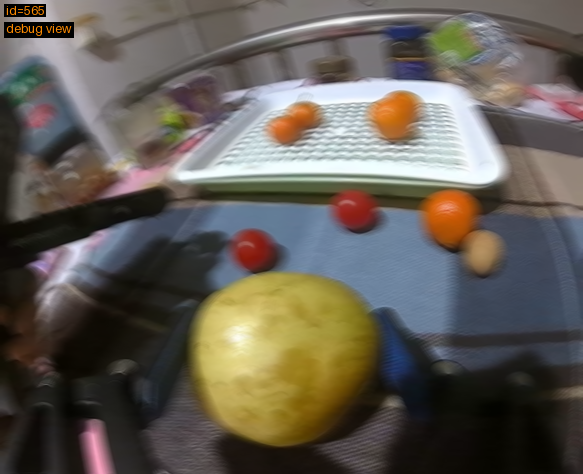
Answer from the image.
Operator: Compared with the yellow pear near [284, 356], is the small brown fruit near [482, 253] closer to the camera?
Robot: no
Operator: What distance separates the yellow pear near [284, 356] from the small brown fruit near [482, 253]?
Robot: 128mm
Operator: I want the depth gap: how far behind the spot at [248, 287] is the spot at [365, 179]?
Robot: 91mm
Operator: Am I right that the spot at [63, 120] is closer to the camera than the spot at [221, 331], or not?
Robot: no
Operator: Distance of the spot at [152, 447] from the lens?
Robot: 112mm
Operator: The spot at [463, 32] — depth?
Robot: 273mm
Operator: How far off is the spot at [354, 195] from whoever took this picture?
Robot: 188mm
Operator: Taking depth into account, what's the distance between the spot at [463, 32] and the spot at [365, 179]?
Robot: 351mm
